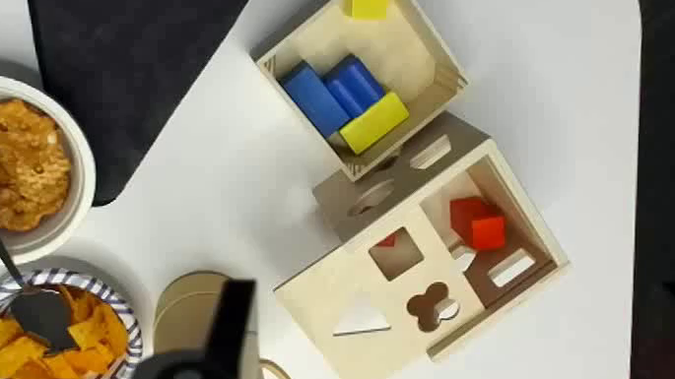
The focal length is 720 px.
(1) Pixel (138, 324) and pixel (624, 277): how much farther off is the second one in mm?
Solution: 125
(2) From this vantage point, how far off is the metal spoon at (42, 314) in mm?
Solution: 630
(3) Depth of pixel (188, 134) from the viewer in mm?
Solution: 639
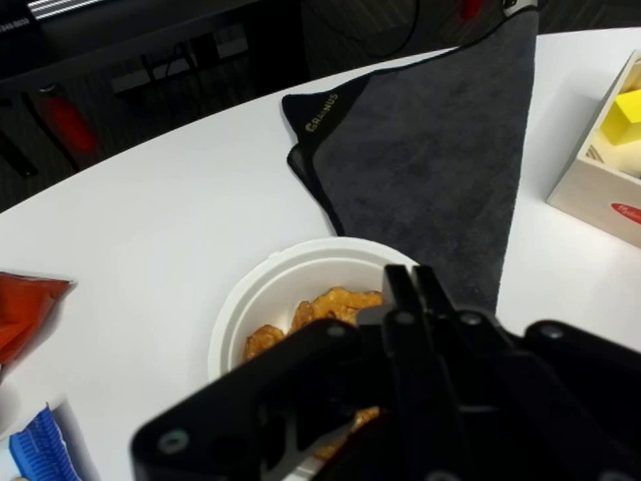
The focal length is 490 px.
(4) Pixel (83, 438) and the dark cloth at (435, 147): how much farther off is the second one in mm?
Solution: 93
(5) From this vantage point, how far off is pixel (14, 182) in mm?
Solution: 1374
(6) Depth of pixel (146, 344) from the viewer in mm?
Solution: 358
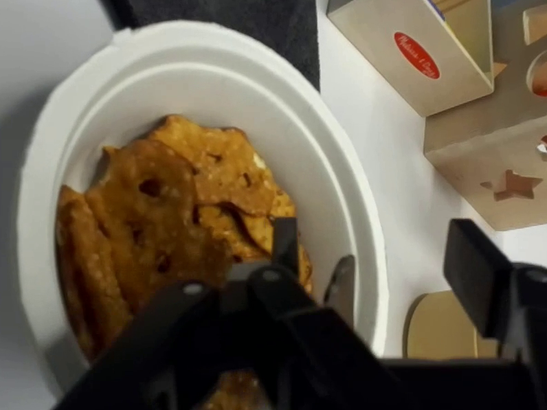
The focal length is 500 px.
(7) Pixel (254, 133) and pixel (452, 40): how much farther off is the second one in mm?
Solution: 127
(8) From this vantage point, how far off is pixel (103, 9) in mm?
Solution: 216
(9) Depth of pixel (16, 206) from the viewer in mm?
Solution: 118
